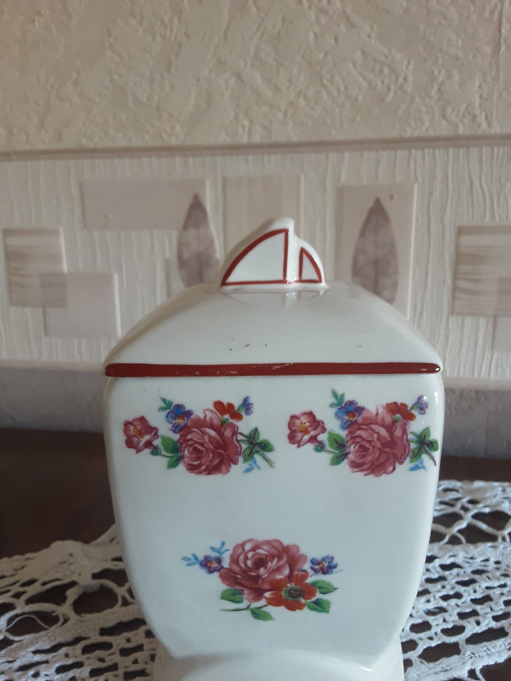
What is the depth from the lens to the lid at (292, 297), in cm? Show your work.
Edge pixels: (103, 363), (439, 359)
Actual size across the line of sight ~ 13.9 cm
Size in pixels = sqrt((439 - 103)**2 + (363 - 359)**2) = 336 px
Focal length ~ 550 px
Depth = focal length * actual size / size in pixels = 550 * 13.9 / 336 = 22.8 cm
